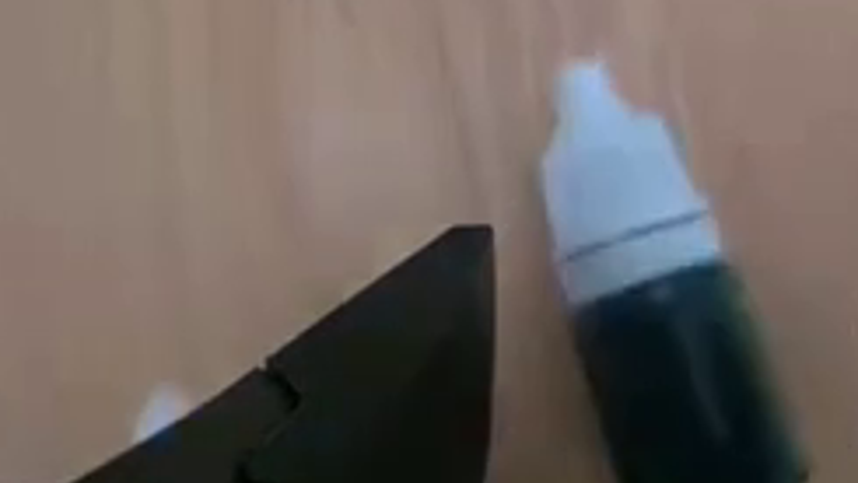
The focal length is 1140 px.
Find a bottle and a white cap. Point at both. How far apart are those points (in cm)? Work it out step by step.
Bottle: at (702, 449), depth ≈ 11.0 cm
White cap: at (625, 208), depth ≈ 11.6 cm
Difference in the image plane ≈ 2.4 cm
Depth difference = 11.6 - 11.0 = 0.6 cm
Straight-line distance = √(difference in the image plane² + depth difference²) = √(2.4² + 0.6²) = 2.5 cm
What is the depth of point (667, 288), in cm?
11.3
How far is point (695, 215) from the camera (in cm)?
11.8
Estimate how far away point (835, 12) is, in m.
0.137
